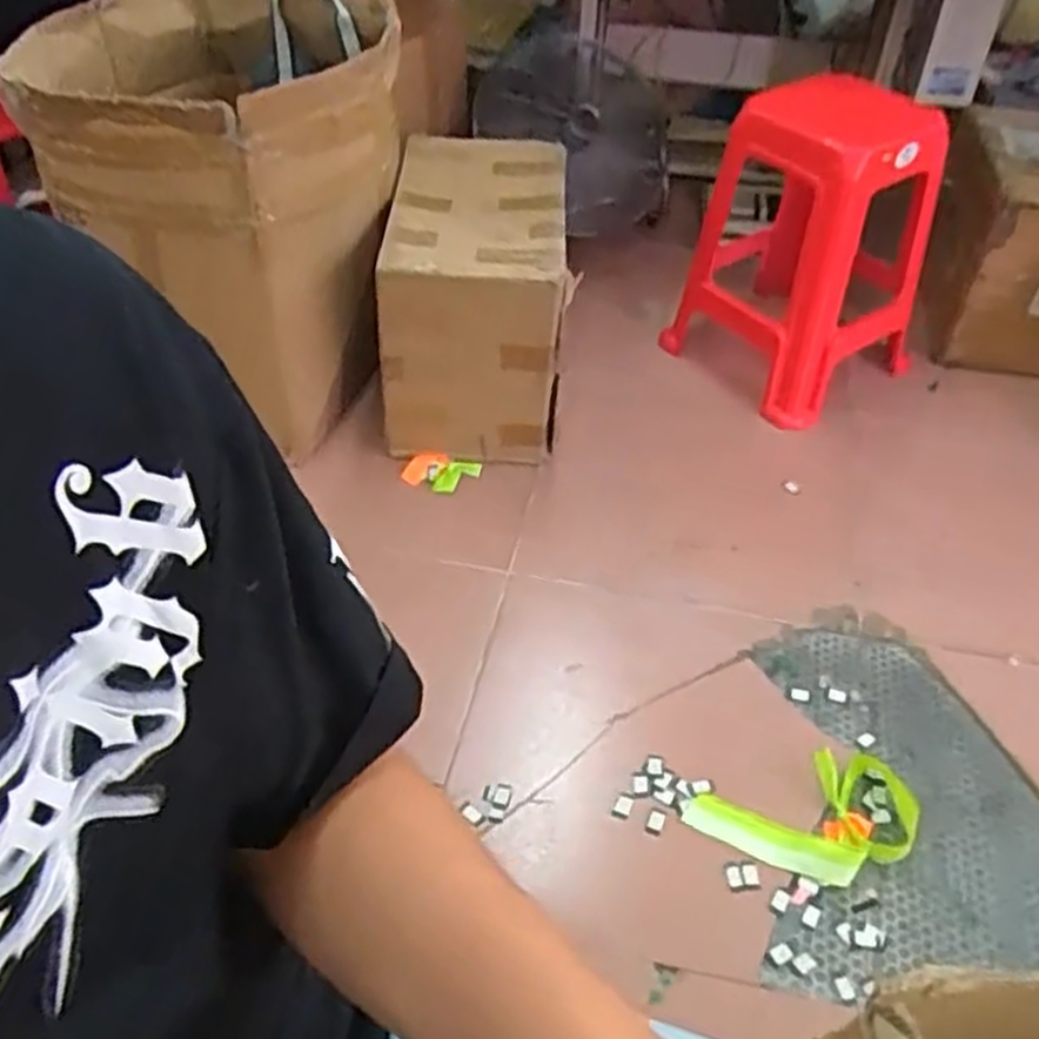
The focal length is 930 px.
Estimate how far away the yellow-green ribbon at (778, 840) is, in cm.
124.8
